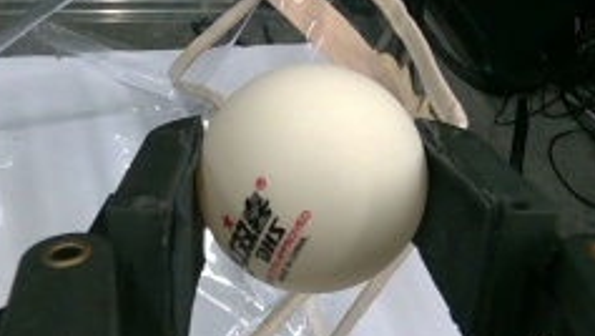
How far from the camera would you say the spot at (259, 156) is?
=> 8.4 centimetres
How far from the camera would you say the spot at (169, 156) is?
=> 8.6 centimetres
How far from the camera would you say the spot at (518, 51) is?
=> 149.5 centimetres
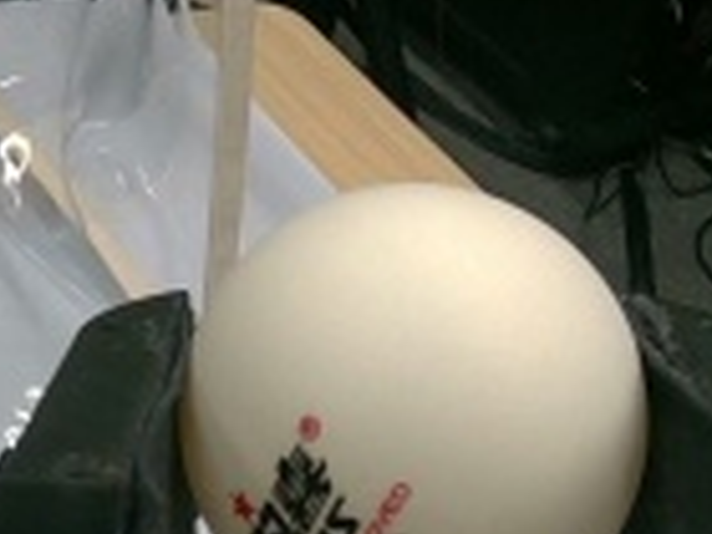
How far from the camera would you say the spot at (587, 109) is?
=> 166.4 centimetres
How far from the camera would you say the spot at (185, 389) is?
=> 9.1 centimetres
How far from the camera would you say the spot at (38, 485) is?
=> 7.0 centimetres
